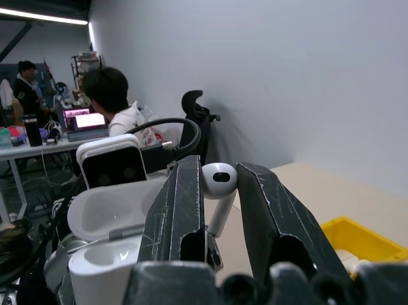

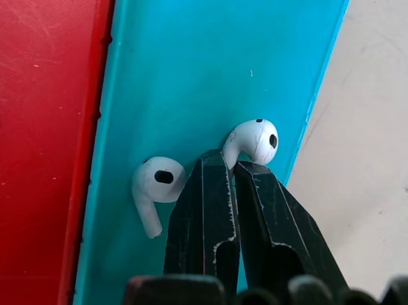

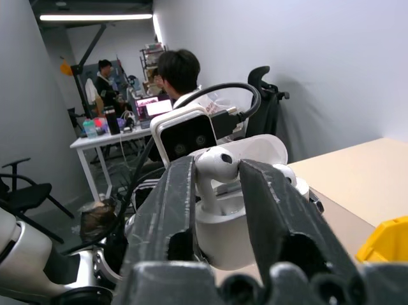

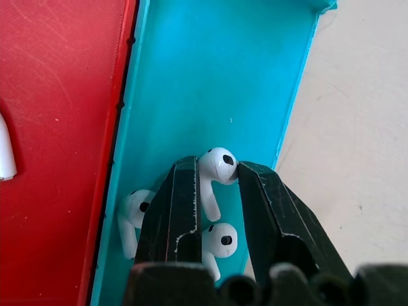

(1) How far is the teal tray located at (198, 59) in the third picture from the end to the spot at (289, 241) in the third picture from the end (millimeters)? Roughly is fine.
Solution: 65 mm
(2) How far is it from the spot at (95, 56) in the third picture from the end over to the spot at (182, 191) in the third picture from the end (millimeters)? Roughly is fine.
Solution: 48 mm
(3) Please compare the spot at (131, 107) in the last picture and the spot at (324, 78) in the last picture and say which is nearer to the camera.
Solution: the spot at (131, 107) in the last picture
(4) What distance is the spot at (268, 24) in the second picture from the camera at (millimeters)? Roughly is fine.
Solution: 103 mm
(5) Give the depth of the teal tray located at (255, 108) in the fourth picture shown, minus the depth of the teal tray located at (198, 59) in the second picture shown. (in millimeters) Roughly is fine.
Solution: 27 mm
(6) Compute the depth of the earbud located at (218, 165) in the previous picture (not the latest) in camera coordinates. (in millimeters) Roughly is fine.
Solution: 100 mm
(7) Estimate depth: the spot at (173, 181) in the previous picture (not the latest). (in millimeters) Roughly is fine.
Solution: 73 mm
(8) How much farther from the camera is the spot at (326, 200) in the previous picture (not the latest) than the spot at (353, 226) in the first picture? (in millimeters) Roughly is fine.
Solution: 111 mm
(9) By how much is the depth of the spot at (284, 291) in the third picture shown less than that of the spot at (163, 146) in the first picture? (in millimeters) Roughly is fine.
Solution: 166 mm
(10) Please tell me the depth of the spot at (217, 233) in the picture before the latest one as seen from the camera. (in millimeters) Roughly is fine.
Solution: 117 mm
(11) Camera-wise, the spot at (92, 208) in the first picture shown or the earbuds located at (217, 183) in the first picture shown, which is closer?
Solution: the earbuds located at (217, 183) in the first picture shown
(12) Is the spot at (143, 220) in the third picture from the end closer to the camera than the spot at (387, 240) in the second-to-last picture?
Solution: yes
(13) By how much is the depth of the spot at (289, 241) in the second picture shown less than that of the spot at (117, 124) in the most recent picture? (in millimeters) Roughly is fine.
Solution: 27 mm
